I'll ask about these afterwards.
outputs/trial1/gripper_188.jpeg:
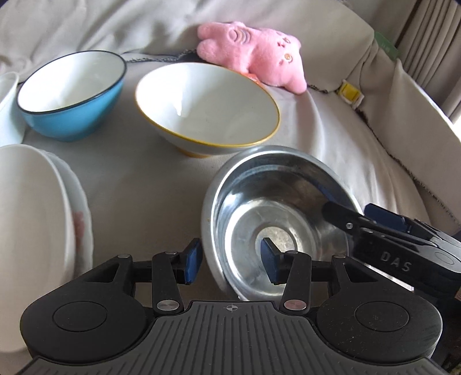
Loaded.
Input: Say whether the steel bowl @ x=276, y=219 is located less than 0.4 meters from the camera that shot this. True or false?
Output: true
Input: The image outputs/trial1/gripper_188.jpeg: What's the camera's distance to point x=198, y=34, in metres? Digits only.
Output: 0.345
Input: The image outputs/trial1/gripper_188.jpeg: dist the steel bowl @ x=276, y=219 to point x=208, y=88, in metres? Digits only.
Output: 0.185
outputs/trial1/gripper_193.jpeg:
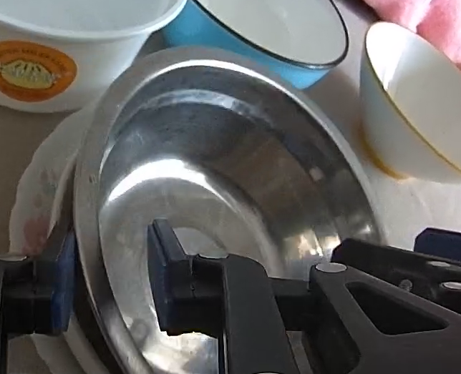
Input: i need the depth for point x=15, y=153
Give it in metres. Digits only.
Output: 0.261
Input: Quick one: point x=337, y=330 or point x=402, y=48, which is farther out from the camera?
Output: point x=402, y=48
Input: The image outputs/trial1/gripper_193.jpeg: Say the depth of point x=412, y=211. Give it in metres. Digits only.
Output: 0.409
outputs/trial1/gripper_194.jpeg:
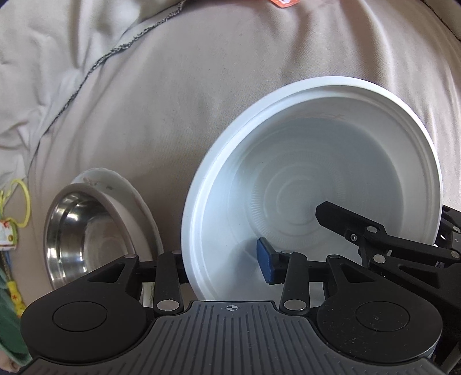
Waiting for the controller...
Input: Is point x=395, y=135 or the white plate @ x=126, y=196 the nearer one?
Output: point x=395, y=135
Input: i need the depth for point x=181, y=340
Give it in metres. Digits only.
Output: 0.046
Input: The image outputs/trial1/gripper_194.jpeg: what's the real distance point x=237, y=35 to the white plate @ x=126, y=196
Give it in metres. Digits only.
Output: 0.237
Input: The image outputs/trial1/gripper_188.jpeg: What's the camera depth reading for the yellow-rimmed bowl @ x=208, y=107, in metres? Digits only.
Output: 0.261
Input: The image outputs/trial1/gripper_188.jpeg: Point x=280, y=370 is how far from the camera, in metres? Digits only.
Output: 0.036
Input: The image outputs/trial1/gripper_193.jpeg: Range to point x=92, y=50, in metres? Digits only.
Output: 0.235
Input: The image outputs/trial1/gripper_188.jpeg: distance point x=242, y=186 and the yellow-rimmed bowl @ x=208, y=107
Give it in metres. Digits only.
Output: 0.145
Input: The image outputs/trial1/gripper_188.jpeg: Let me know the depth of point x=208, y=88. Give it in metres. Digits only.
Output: 0.252
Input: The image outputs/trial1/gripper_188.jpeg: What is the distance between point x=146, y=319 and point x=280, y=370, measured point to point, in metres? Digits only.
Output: 0.041
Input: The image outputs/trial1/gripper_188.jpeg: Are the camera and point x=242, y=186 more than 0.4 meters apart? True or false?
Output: false
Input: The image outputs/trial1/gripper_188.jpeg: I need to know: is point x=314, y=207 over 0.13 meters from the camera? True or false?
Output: true
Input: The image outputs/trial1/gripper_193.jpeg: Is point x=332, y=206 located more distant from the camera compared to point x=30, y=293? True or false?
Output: true
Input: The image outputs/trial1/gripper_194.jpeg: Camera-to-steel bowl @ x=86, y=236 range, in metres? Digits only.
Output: 0.223
